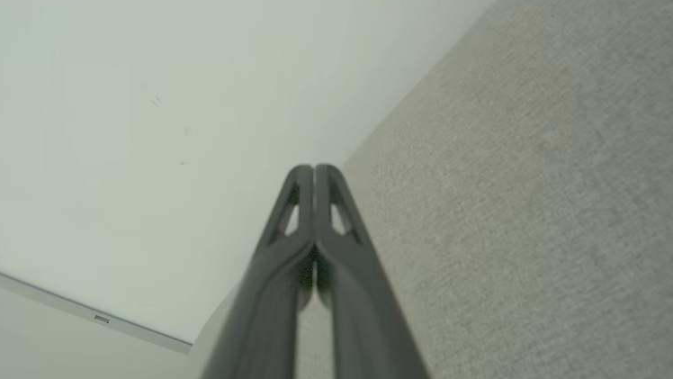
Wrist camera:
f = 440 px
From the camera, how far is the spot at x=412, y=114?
Close to 414 mm.
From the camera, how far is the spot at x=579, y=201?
Close to 215 mm.
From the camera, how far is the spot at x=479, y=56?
Close to 358 mm.
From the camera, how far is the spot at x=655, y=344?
Close to 167 mm.
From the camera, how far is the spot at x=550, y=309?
Close to 207 mm.
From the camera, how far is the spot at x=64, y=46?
Close to 651 mm.
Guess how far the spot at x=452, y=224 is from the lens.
The spot at x=452, y=224 sits about 289 mm away.
